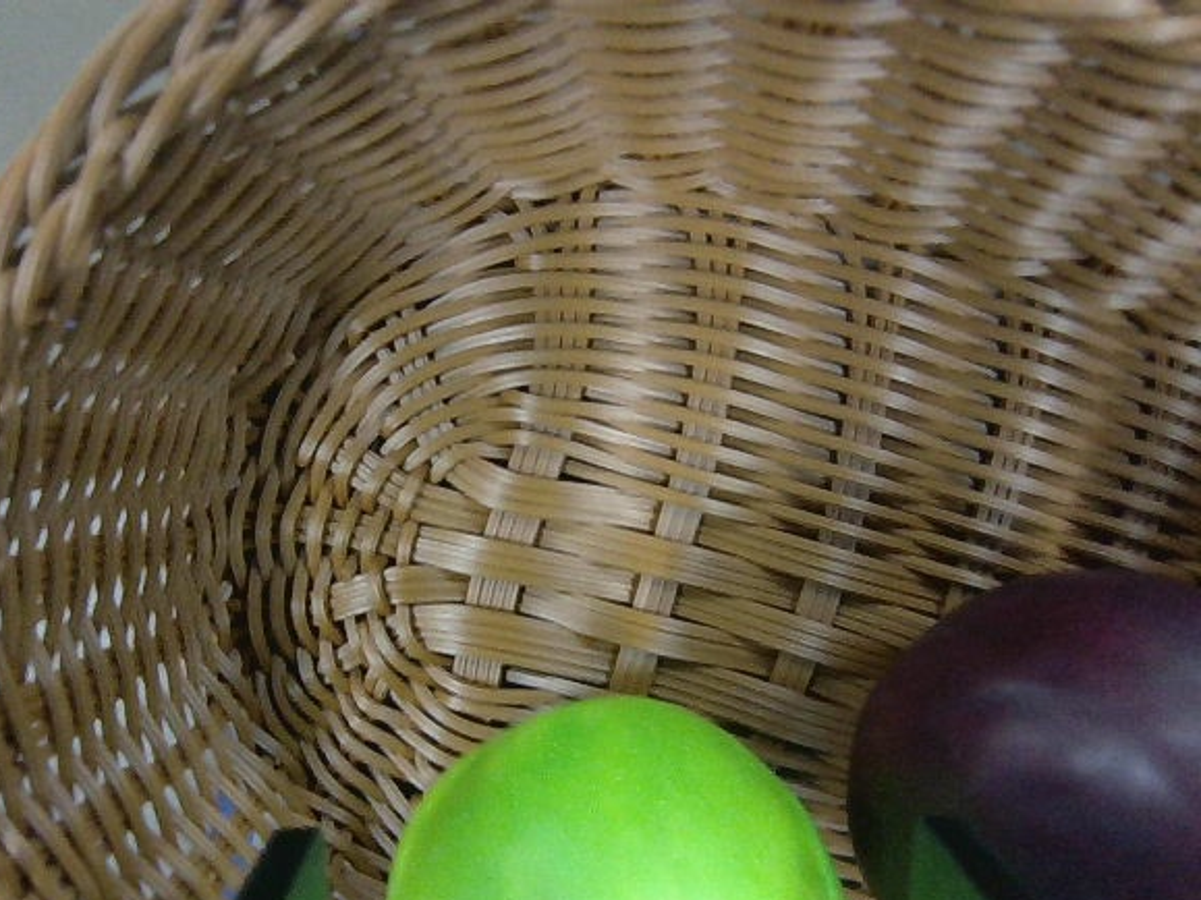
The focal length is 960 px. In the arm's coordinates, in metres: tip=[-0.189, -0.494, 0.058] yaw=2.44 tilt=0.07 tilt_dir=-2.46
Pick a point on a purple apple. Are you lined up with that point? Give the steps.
Purple apple: at (1069, 766)
Going straight down, the gripper lands at: (612, 844)
Error right in the image ≈ 0.068 m
Error up in the image ≈ 0.016 m
Image right, in the arm's axes = (cos(yaw), sin(yaw)) = (cos(2.44), sin(2.44)) = (-0.764, 0.645)
Image up, in the arm's axes = (-sin(yaw), cos(yaw)) = (-0.645, -0.764)
Move = error right × image right + error up × image up = 0.068 × (-0.764, 0.645) + 0.016 × (-0.645, -0.764) = (-0.062, 0.032) m
Goal = tip + move = (-0.189, -0.494) + (-0.062, 0.032) = (-0.251, -0.462) m
Length of the move = √((-0.062)² + 0.032²) = 0.070 m
Lined up (within 0.02 m)? 0.070 ≥ 0.02, so no
